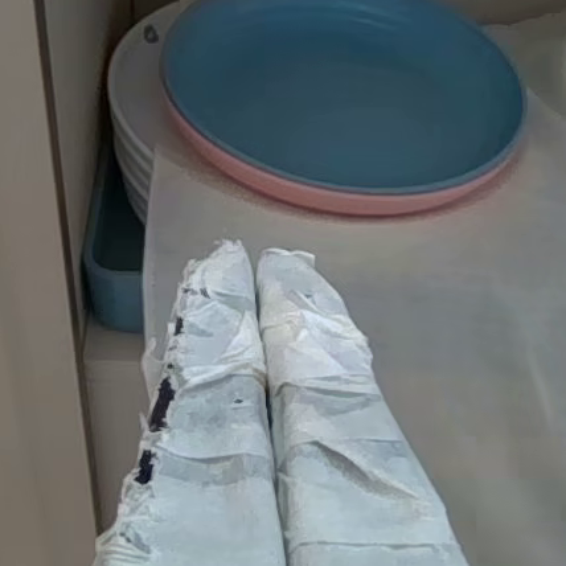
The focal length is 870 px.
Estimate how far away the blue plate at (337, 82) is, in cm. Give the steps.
True span ≈ 18.8 cm
Opposite edges: (164, 48), (522, 119)
Span in the image = √((522 - 164)² + (119 - 48)²) = 365 px
Depth = focal length · true span / span in the image = 870 · 18.8 / 365 = 44.8 cm
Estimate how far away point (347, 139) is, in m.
0.440
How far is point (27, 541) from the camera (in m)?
0.502
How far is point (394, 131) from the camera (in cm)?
44.6
